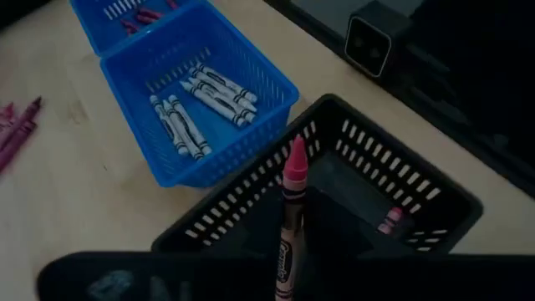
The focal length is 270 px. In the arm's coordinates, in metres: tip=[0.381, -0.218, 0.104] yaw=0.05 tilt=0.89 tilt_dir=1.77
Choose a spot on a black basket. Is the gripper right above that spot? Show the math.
Black basket: pixel (401, 196)
Spot straight below the gripper: (294, 200)
Error right in the image ~ 0.065 m
Error up in the image ~ 0.028 m
Image right, in the arm's axes = (cos(yaw), sin(yaw)) = (cos(0.05), sin(0.05)) = (0.999, 0.050)
Image up, in the arm's axes = (-sin(yaw), cos(yaw)) = (-0.050, 0.999)
Move = error right * image right + error up * image up = 0.065 * (0.999, 0.050) + 0.028 * (-0.050, 0.999) = (0.064, 0.031) m
New position = tip + move = (0.381, -0.218) + (0.064, 0.031) = (0.445, -0.187) m
Length of the move = sqrt(0.064**2 + 0.031**2) = 0.071 m
Lined up (within 0.02 m)? 0.071 >= 0.02, so no
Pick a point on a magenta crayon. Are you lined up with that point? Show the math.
Magenta crayon: pixel (292, 208)
Spot straight below the gripper: (294, 200)
Error right in the image ~ 0.000 m
Error up in the image ~ -0.006 m
Image right, in the arm's axes = (cos(yaw), sin(yaw)) = (cos(0.05), sin(0.05)) = (0.999, 0.050)
Image up, in the arm's axes = (-sin(yaw), cos(yaw)) = (-0.050, 0.999)
Move = error right * image right + error up * image up = 0.000 * (0.999, 0.050) + (-0.006) * (-0.050, 0.999) = (0.000, -0.006) m
New position = tip + move = (0.381, -0.218) + (0.000, -0.006) = (0.381, -0.224) m
Length of the move = sqrt(0.000**2 + (-0.006)**2) = 0.006 m
Lined up (within 0.02 m)? 0.006 < 0.02, so yes
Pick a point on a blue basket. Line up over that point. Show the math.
Blue basket: pixel (250, 71)
Spot straight below the gripper: (294, 200)
Error right in the image ~ -0.038 m
Error up in the image ~ 0.143 m
Image right, in the arm's axes = (cos(yaw), sin(yaw)) = (cos(0.05), sin(0.05)) = (0.999, 0.050)
Image up, in the arm's axes = (-sin(yaw), cos(yaw)) = (-0.050, 0.999)
Move = error right * image right + error up * image up = -0.038 * (0.999, 0.050) + 0.143 * (-0.050, 0.999) = (-0.045, 0.141) m
New position = tip + move = (0.381, -0.218) + (-0.045, 0.141) = (0.336, -0.077) m
Length of the move = sqrt((-0.045)**2 + 0.141**2) = 0.148 m
Lined up already (within 0.02 m)? 0.148 >= 0.02, so no
